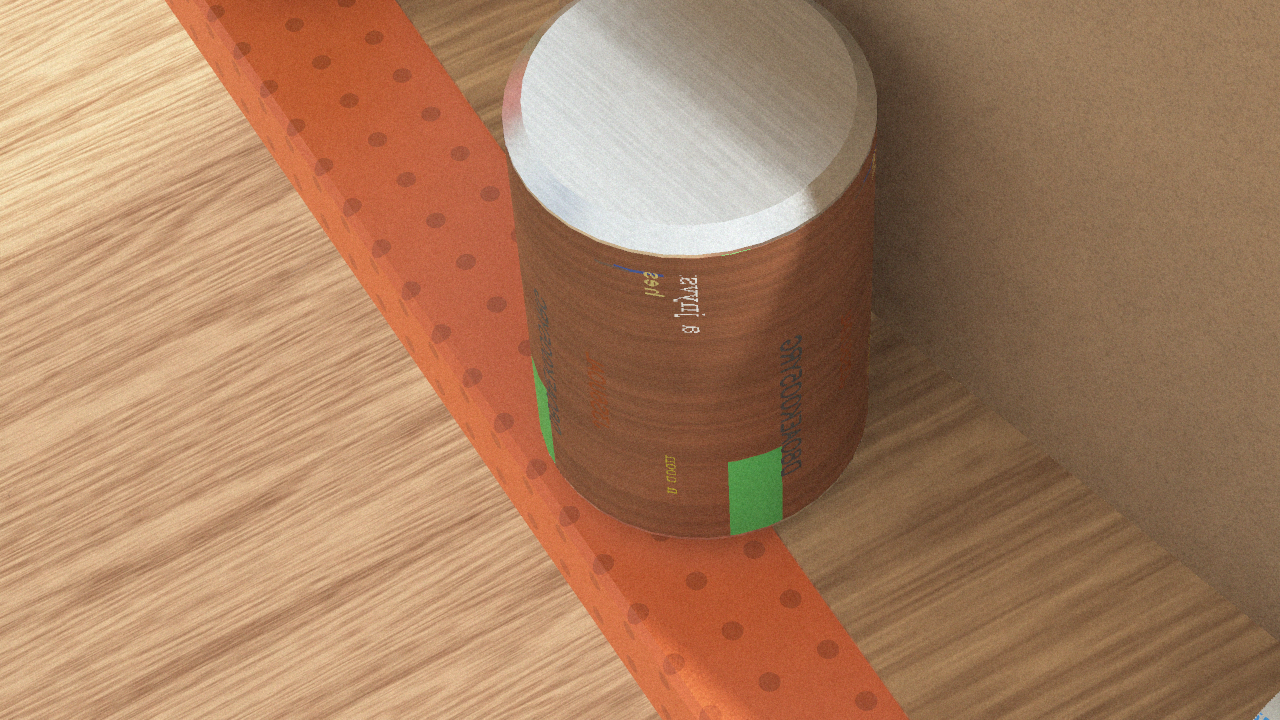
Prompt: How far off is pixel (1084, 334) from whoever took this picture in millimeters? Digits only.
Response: 619

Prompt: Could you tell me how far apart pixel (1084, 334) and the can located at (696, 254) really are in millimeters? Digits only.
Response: 98

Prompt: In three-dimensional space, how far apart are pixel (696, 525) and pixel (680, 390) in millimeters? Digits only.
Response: 51

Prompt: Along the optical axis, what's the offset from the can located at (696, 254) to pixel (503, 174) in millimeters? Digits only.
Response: 152

